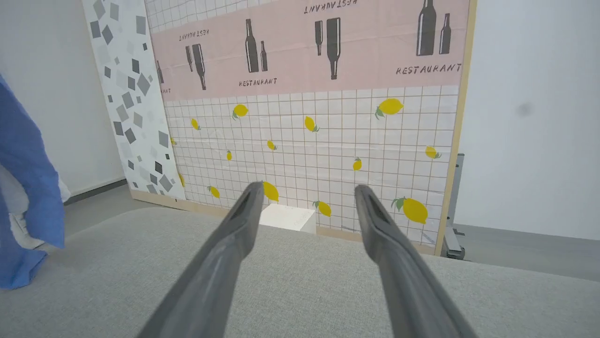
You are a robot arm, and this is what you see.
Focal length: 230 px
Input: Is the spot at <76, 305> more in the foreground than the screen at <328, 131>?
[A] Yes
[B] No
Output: A
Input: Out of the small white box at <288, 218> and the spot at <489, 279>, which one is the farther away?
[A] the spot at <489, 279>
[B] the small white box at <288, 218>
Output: B
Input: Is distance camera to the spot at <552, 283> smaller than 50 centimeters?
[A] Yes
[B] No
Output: A
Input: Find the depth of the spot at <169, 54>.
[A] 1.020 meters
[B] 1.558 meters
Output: A
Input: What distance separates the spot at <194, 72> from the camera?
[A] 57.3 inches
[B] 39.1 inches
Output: B
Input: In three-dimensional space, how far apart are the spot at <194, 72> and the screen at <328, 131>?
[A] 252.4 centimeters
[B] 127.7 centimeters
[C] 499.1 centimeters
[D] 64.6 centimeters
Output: D
